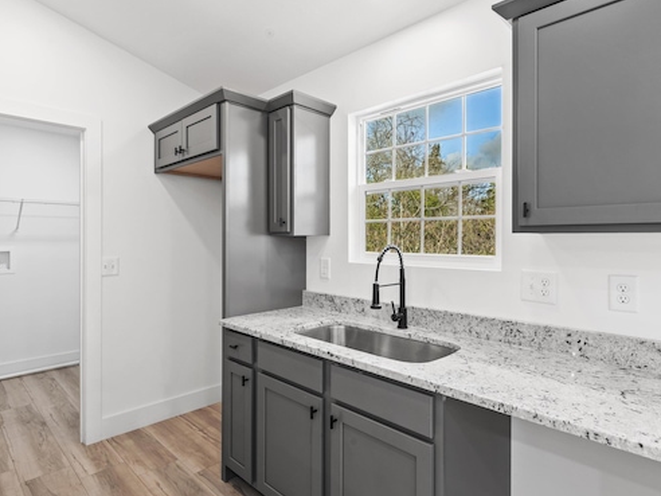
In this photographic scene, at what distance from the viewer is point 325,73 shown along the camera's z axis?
8.63 feet

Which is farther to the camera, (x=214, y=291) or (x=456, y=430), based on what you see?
(x=214, y=291)

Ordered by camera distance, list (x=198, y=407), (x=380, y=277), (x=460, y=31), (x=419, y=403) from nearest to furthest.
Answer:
(x=419, y=403)
(x=460, y=31)
(x=380, y=277)
(x=198, y=407)

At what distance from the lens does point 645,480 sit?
140 cm

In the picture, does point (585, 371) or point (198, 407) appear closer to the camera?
point (585, 371)

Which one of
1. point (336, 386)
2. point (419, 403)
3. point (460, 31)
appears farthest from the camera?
point (460, 31)

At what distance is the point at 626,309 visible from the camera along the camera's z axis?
4.96 feet

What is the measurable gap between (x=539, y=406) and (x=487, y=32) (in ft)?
5.22

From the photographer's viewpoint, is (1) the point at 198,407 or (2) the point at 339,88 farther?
(1) the point at 198,407

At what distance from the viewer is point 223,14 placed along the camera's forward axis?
2296 mm

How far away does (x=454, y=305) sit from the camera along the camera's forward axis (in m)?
2.00

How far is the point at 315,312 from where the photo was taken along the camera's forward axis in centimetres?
253

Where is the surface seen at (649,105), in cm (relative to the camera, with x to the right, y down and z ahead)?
(94, -42, 123)

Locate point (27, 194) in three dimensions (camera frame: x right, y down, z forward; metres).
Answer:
(-2.99, -0.53, 3.89)

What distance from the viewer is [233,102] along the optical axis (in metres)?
2.31

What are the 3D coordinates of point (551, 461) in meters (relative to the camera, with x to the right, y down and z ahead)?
(0.84, 0.81, 1.58)

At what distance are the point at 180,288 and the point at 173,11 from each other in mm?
1886

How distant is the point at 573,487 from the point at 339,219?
170 centimetres

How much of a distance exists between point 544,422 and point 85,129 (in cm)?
292

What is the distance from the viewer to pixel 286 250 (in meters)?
2.64

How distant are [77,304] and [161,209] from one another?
210 centimetres

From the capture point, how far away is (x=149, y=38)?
2.61 metres

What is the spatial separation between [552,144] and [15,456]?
3.32 metres
